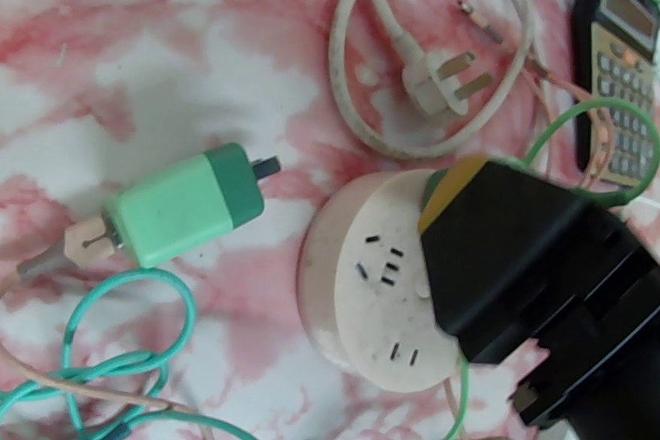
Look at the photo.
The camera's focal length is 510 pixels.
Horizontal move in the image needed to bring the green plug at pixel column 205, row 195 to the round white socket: right.
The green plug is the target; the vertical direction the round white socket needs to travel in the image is up.
